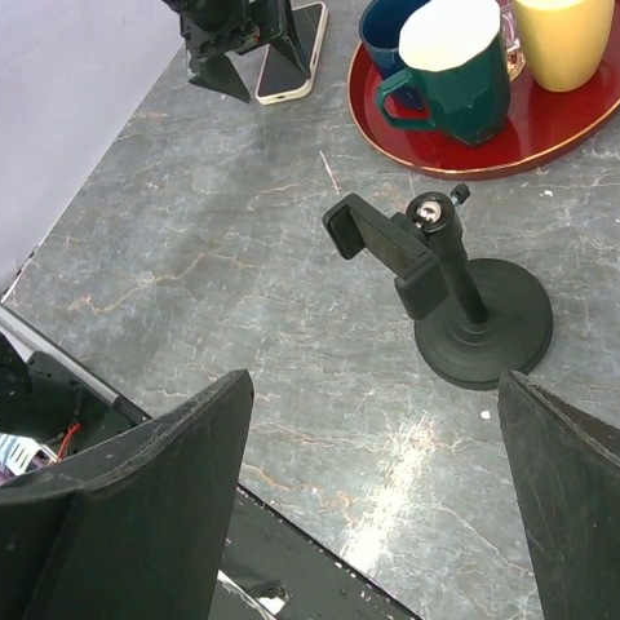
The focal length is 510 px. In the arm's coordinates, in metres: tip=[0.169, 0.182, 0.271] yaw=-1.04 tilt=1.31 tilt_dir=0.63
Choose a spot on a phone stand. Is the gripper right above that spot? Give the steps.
Phone stand: at (482, 313)
Going straight down, the gripper lands at: (502, 474)
Offset right in the image: about 0.003 m
Offset up in the image: about 0.115 m
Image right, in the arm's axes = (cos(yaw), sin(yaw)) = (cos(-1.04), sin(-1.04)) = (0.506, -0.862)
Image up, in the arm's axes = (-sin(yaw), cos(yaw)) = (0.862, 0.506)
Move = offset right * image right + offset up * image up = 0.003 * (0.506, -0.862) + 0.115 * (0.862, 0.506) = (0.101, 0.056) m
New position = tip + move = (0.169, 0.182) + (0.101, 0.056) = (0.270, 0.238) m
Length of the move = sqrt(0.101^2 + 0.056^2) = 0.115 m
Lined up (within 0.02 m)? 0.115 >= 0.02, so no
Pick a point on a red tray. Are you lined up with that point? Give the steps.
Red tray: at (548, 123)
Going straight down, the gripper lands at: (502, 474)
Offset right in the image: about 0.077 m
Offset up in the image: about 0.306 m
Image right, in the arm's axes = (cos(yaw), sin(yaw)) = (cos(-1.04), sin(-1.04)) = (0.506, -0.862)
Image up, in the arm's axes = (-sin(yaw), cos(yaw)) = (0.862, 0.506)
Move = offset right * image right + offset up * image up = 0.077 * (0.506, -0.862) + 0.306 * (0.862, 0.506) = (0.303, 0.088) m
New position = tip + move = (0.169, 0.182) + (0.303, 0.088) = (0.472, 0.270) m
Length of the move = sqrt(0.303^2 + 0.088^2) = 0.316 m
Lined up (within 0.02 m)? 0.316 >= 0.02, so no
